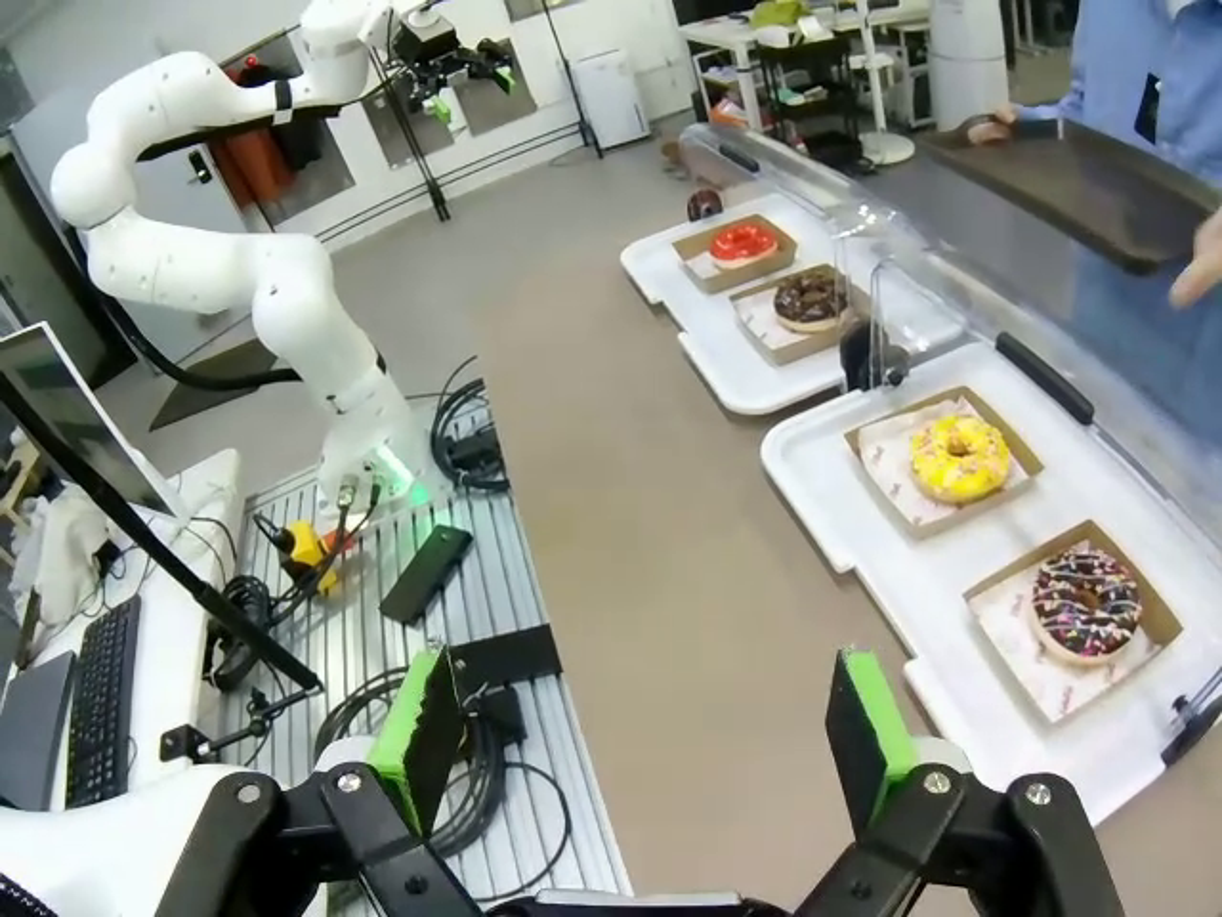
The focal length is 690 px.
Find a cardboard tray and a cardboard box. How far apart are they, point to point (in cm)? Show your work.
Cardboard tray: pixel (1020, 449), depth ≈ 55.4 cm
Cardboard box: pixel (694, 249), depth ≈ 96.7 cm
Gap across the image ≈ 39.6 cm
Depth gap = 96.7 - 55.4 = 41.3 cm
Total distance = sqrt(gap across the image^2 + depth gap^2) = sqrt(39.6^2 + 41.3^2) = 57.2 cm
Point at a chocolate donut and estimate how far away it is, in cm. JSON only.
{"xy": [1089, 600], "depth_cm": 43.2}
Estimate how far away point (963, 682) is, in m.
0.452
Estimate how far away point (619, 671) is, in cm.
55.6
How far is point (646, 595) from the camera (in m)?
0.602
